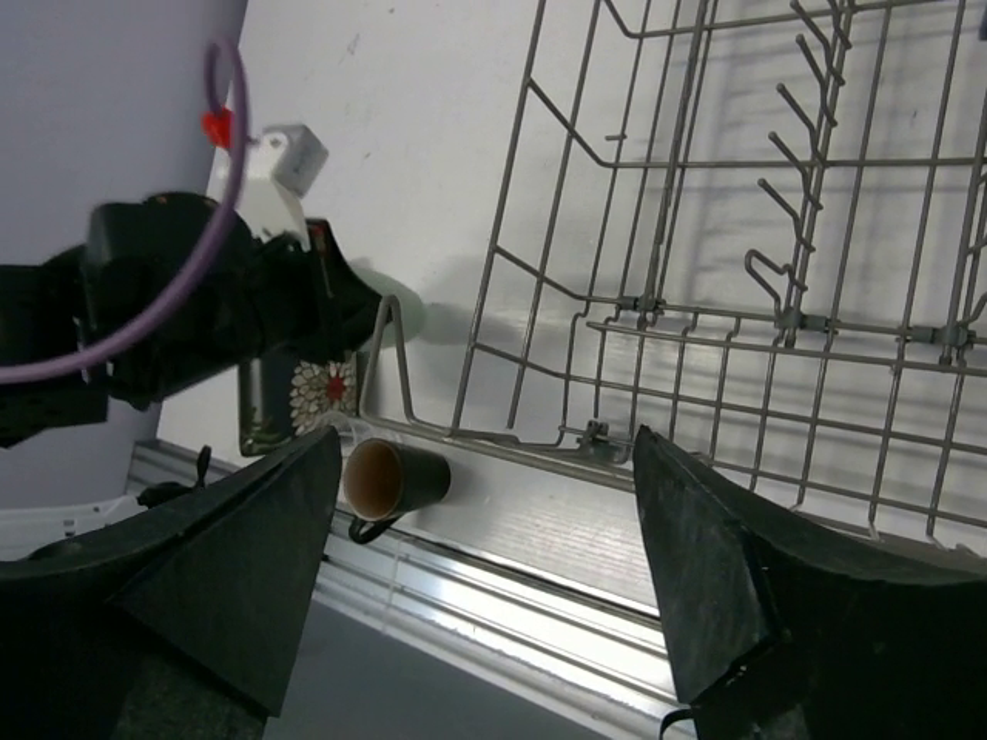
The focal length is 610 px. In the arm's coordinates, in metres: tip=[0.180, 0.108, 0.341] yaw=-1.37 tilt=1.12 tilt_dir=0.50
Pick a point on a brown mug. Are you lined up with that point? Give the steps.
Brown mug: pixel (409, 478)
Going straight down, the gripper lands at: (749, 458)
Gap right in the picture ≈ -0.254 m
Gap up in the picture ≈ -0.016 m
Picture right, in the arm's axes = (cos(yaw), sin(yaw)) = (cos(-1.37), sin(-1.37)) = (0.199, -0.980)
Picture up, in the arm's axes = (-sin(yaw), cos(yaw)) = (0.980, 0.199)
Move = gap right × picture right + gap up × picture up = -0.254 × (0.199, -0.980) + (-0.016) × (0.980, 0.199) = (-0.066, 0.246) m
Target = tip + move = (0.180, 0.108) + (-0.066, 0.246) = (0.114, 0.354) m
Distance to move = √((-0.066)² + 0.246²) = 0.255 m
Lined up (within 0.02 m)? 0.255 ≥ 0.02, so no
